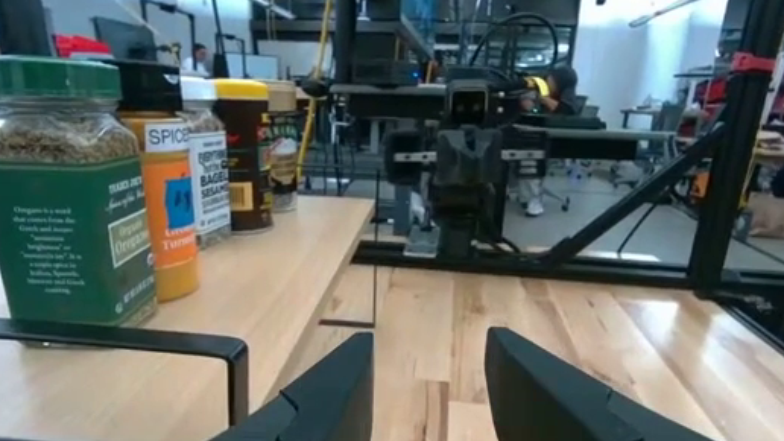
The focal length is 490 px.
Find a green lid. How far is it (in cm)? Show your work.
Location: (11, 76)
Edge pixels: (47, 58), (47, 96)
Size in pixels = 96 − 58 = 38 px
Physical size ≈ 1.2 cm
Depth = focal length × physical size / size in pixels = 490 × 1.2 / 38 = 15.5 cm
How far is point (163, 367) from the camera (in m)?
0.190
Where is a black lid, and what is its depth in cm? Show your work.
Location: (149, 78)
Edge pixels: (142, 111), (144, 60)
Size in pixels = √((144 − 142)² + (111 − 60)²) = 51 px
Physical size ≈ 2.1 cm
Depth = focal length × physical size / size in pixels = 490 × 2.1 / 51 = 20.2 cm
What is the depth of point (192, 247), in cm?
25.1
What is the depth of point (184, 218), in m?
0.240
